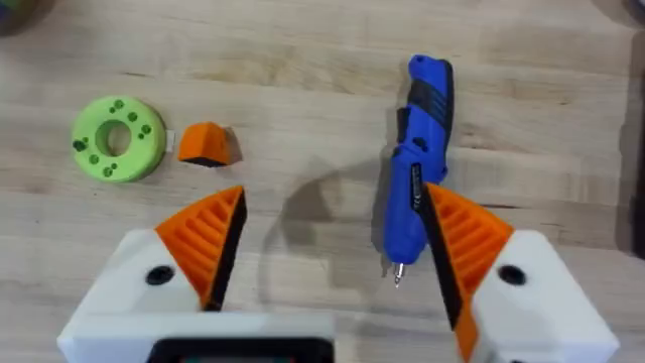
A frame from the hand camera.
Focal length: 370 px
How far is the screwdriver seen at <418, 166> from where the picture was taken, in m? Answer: 0.347 m
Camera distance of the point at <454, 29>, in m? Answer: 0.398 m
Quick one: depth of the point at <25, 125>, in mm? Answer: 394 mm
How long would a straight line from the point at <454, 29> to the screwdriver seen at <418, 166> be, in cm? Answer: 16.6 cm
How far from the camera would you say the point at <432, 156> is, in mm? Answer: 350 mm
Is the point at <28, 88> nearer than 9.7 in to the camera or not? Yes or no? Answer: no
